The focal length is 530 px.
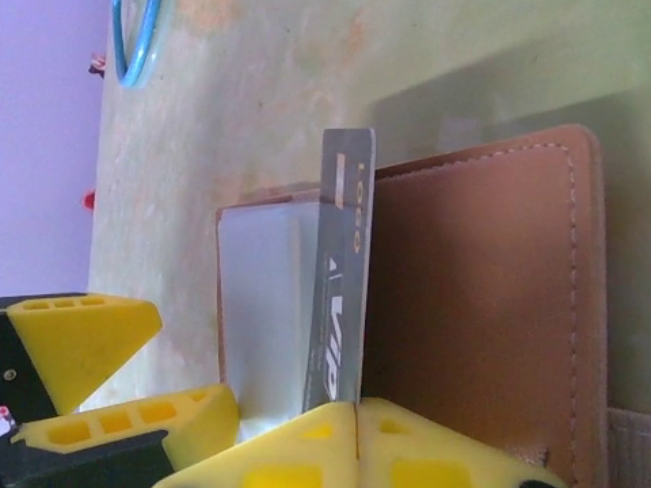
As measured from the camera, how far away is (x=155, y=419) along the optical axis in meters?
0.159

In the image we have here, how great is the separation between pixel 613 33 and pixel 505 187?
0.095ft

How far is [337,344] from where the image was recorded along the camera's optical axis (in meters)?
0.103

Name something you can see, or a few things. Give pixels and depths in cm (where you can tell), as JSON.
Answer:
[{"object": "card holder", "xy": [492, 301], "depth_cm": 8.6}, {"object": "clear pocket", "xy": [263, 301]}, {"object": "grey card", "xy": [342, 274], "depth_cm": 10.2}]

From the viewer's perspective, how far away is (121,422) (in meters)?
0.153

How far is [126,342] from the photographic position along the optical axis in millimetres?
256

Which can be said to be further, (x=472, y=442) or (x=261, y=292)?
(x=261, y=292)

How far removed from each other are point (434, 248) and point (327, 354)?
31mm

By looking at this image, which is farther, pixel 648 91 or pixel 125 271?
pixel 125 271

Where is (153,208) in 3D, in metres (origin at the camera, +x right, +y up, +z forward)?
(-0.112, 0.024, 0.347)

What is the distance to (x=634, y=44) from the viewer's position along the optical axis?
7.6 cm

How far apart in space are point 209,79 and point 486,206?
0.207 metres

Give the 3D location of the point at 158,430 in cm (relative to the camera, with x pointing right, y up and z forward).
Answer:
(-4.6, -5.1, 14.9)

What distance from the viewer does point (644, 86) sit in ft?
0.243

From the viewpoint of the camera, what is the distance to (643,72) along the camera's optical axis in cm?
7.4

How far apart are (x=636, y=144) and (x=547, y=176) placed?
1.4cm

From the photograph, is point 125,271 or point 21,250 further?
point 21,250

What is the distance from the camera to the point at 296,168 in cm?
17.2
